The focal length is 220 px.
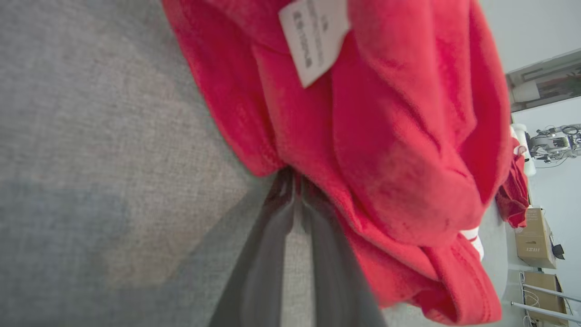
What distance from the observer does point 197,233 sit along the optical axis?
0.082 metres

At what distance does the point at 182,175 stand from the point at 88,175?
0.027 meters

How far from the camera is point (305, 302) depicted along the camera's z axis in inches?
4.15

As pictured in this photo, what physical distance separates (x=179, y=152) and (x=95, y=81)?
1.33 inches

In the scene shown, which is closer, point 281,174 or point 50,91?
point 50,91

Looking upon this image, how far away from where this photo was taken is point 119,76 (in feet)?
0.237

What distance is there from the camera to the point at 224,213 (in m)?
0.088

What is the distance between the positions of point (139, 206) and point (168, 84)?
0.044 meters

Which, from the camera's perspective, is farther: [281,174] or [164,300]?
[281,174]

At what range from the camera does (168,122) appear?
0.080m

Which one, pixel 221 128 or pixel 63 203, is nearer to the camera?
pixel 63 203

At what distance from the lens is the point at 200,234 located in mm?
82

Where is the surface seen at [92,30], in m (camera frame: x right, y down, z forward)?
(-0.065, -0.042, 0.069)

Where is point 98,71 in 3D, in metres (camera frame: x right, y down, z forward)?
(-0.062, -0.028, 0.069)

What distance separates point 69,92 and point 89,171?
0.081 ft

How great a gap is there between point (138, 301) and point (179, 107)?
66mm

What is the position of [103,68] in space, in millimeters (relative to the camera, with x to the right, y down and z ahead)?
(-61, -29, 70)

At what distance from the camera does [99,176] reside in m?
0.066

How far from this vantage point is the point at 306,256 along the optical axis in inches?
4.21

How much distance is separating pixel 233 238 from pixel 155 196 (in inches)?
1.31

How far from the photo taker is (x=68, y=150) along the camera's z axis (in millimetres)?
62
